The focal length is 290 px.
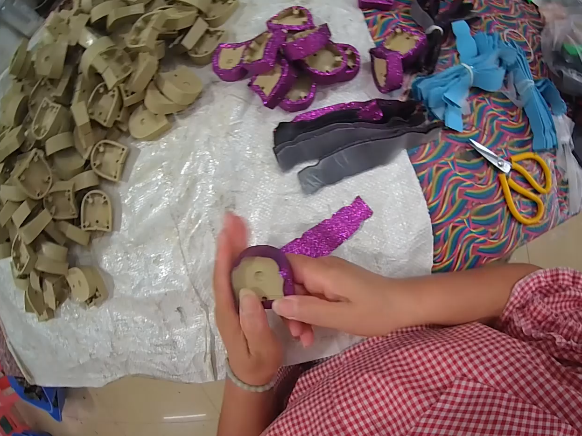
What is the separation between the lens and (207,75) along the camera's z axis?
13.87 inches

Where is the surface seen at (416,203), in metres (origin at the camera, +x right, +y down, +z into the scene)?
(0.151, -0.018, 0.323)

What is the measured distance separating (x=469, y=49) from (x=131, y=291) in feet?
1.967

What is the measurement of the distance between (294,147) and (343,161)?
60 mm

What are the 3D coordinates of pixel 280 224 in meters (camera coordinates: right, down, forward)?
(-0.012, 0.007, 0.343)

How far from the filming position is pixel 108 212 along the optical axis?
13.53 inches

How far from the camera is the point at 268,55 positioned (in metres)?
0.280

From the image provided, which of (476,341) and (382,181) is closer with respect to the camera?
(476,341)

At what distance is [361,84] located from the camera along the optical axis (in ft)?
1.106

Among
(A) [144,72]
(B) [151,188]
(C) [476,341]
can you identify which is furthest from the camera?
(B) [151,188]

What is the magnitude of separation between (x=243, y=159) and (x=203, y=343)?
0.780ft

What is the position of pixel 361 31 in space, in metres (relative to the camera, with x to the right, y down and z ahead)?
(0.086, -0.263, 0.331)

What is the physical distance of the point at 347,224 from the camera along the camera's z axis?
0.333m

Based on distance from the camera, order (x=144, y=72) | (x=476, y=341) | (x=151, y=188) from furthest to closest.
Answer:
1. (x=151, y=188)
2. (x=144, y=72)
3. (x=476, y=341)

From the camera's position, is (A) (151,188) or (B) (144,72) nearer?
(B) (144,72)

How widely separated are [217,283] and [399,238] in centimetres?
21.0

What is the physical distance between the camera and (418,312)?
0.742 ft

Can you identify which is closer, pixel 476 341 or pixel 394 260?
pixel 476 341

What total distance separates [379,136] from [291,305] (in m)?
0.211

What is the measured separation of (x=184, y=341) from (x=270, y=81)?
35.0 cm

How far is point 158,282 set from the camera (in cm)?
35.1

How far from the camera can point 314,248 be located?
0.338m

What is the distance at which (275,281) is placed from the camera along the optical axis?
0.231m
